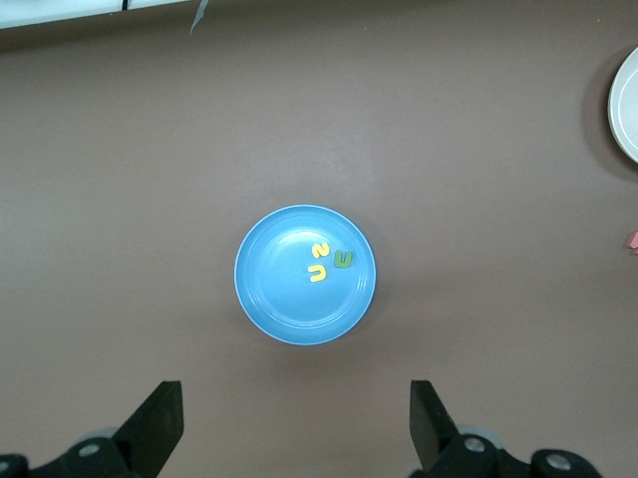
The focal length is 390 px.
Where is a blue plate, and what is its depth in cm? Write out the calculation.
Location: (304, 264)
Edge pixels: (255, 225), (354, 324)
Size in pixels = sqrt((354 - 255)^2 + (324 - 225)^2) = 140 px
Real size ≈ 19.6 cm
Depth = focal length * real size / size in pixels = 390 * 19.6 / 140 = 54.6 cm
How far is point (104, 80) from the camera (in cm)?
55.1
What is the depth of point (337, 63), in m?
0.55
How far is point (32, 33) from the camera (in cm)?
54.9
